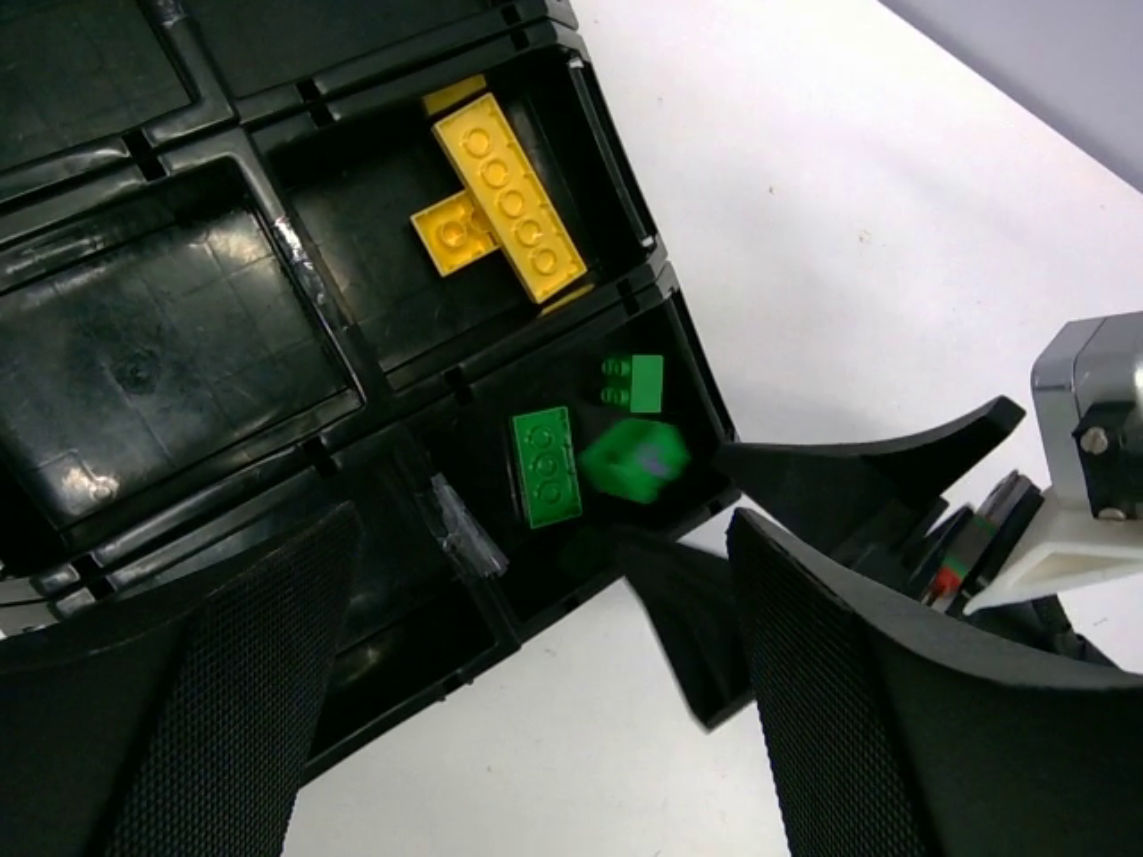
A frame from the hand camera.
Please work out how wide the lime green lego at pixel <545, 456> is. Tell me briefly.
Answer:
31 mm
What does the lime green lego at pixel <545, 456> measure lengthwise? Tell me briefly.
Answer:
Looks like 61 mm.
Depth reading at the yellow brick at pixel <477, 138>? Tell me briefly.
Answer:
I'd estimate 321 mm.
